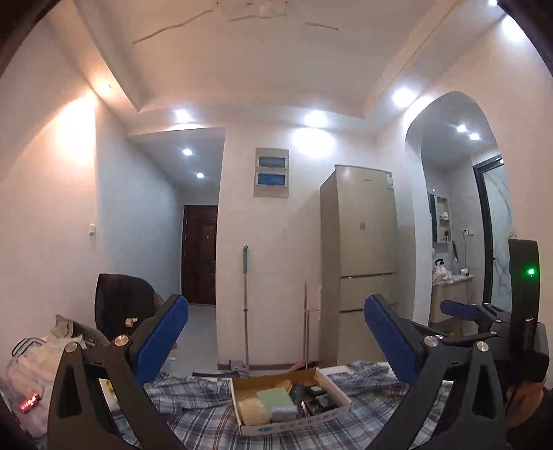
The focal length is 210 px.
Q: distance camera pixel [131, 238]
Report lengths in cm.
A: roughly 225.3 centimetres
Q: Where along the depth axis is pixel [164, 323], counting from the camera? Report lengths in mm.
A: roughly 85 millimetres
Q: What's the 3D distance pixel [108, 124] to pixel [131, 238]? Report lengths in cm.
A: roughly 143.3 centimetres
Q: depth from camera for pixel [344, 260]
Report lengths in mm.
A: roughly 1431 millimetres
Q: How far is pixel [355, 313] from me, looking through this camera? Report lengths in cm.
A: roughly 139.2 centimetres
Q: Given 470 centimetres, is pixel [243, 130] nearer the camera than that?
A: yes
